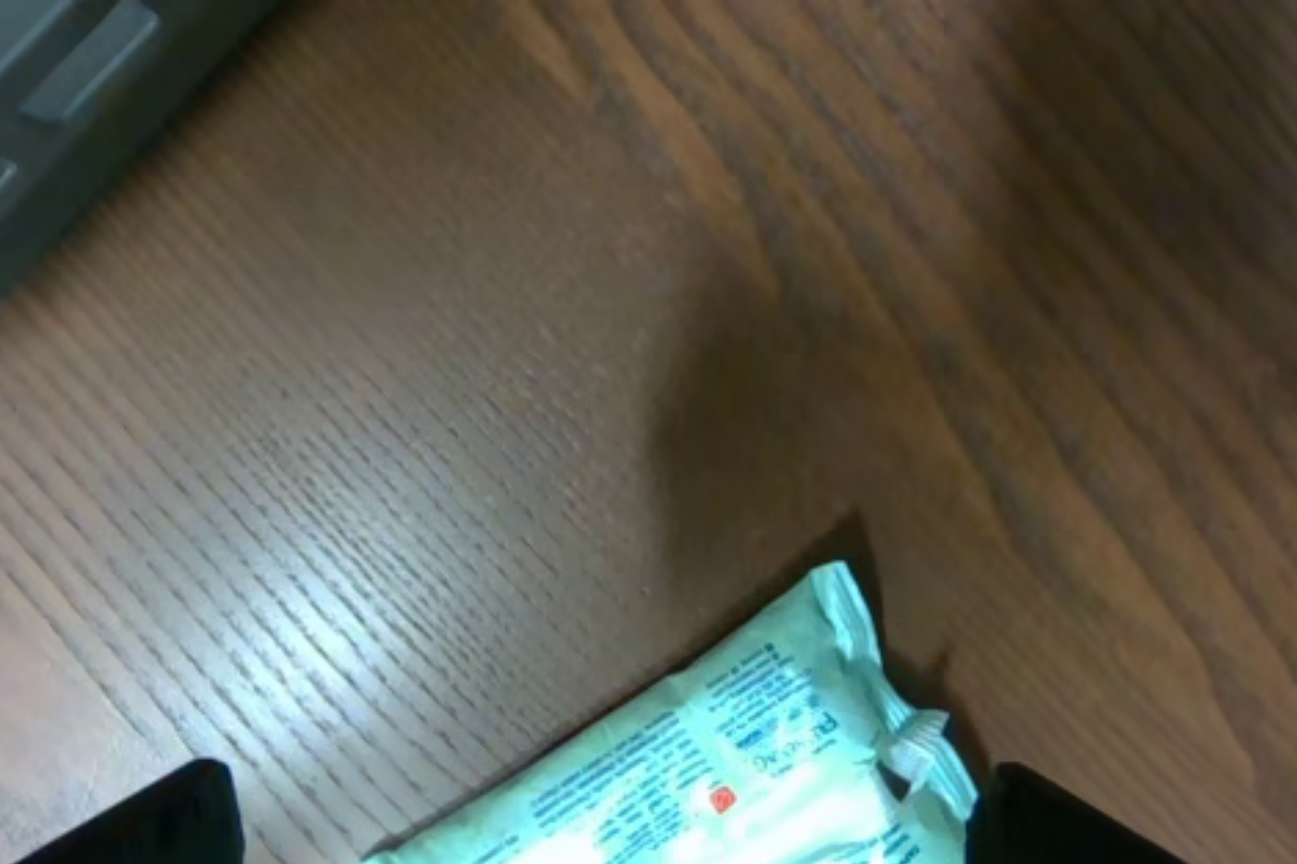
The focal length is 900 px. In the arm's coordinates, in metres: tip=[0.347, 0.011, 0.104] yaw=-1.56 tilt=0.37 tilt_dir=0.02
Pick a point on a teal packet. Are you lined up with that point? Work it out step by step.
Teal packet: pixel (705, 857)
Where the gripper would land: (594, 601)
Offset right in the image ≈ 0.025 m
Offset up in the image ≈ -0.052 m
Image right, in the arm's axes = (cos(yaw), sin(yaw)) = (cos(-1.56), sin(-1.56)) = (0.011, -1.000)
Image up, in the arm's axes = (-sin(yaw), cos(yaw)) = (1.000, 0.011)
Move = offset right · image right + offset up · image up = 0.025 · (0.011, -1.000) + (-0.052) · (1.000, 0.011) = (-0.052, -0.026) m
Goal = tip + move = (0.347, 0.011) + (-0.052, -0.026) = (0.295, -0.015) m
Length of the move = √((-0.052)² + (-0.026)²) = 0.058 m
Lined up (within 0.02 m)? 0.058 ≥ 0.02, so no
